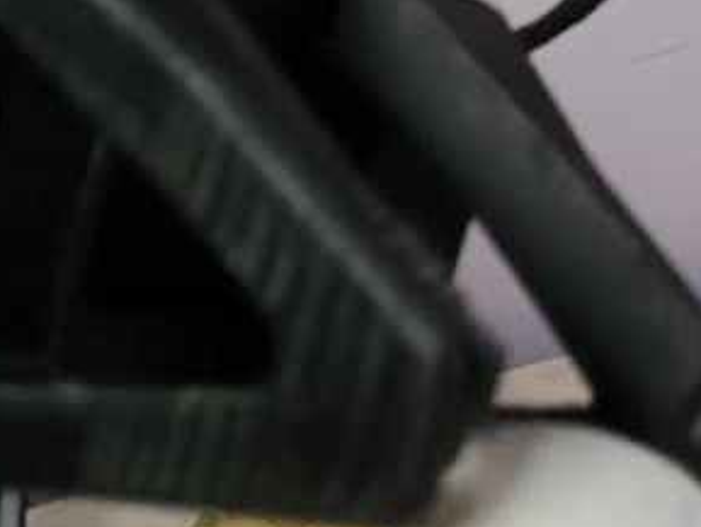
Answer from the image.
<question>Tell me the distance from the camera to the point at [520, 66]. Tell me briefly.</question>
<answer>Roughly 0.140 m.</answer>
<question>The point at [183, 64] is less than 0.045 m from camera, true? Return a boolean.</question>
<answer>false</answer>
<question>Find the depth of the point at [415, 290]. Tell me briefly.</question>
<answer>0.083 m from the camera.</answer>
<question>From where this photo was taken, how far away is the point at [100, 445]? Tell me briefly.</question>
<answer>About 0.103 m.</answer>
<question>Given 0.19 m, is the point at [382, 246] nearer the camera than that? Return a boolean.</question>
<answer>true</answer>
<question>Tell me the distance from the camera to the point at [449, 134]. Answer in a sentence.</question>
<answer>The depth is 0.131 m.</answer>
